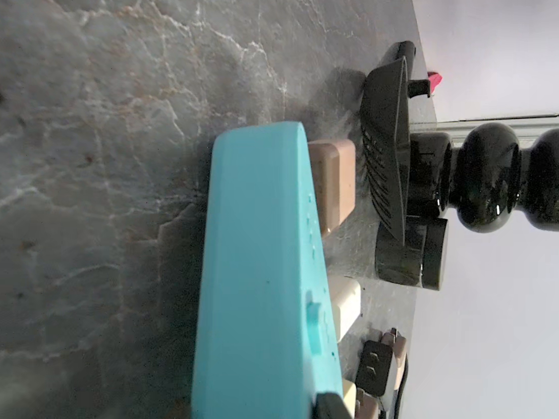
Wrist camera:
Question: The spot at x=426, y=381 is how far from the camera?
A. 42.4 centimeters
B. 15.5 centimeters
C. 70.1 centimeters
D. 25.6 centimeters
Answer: C.

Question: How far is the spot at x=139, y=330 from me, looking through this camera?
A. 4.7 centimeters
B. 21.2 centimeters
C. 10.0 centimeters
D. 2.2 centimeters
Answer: C.

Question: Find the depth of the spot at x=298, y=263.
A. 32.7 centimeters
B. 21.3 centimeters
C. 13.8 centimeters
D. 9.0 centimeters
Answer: D.

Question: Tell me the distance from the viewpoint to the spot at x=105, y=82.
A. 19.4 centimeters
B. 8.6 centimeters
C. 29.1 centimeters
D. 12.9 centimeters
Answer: B.

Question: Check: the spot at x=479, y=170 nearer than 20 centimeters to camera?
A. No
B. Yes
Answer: A.

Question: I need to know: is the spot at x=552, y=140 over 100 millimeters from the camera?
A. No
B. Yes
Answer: B.

